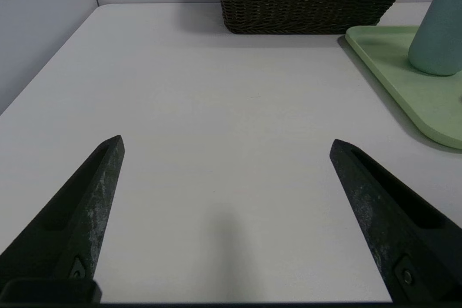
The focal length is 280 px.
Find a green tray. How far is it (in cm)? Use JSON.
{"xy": [435, 99], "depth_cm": 29.8}
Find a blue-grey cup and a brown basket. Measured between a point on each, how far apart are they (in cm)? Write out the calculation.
Blue-grey cup: pixel (447, 44), depth ≈ 31.0 cm
Brown basket: pixel (256, 14), depth ≈ 40.8 cm
Gap in the image plane ≈ 21.2 cm
Depth gap = 40.8 − 31.0 = 9.8 cm
Total distance = √(gap in the image plane² + depth gap²) = √(21.2² + 9.8²) = 23.4 cm
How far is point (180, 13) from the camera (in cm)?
51.7
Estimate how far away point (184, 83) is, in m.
0.338
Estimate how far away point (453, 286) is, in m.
0.063
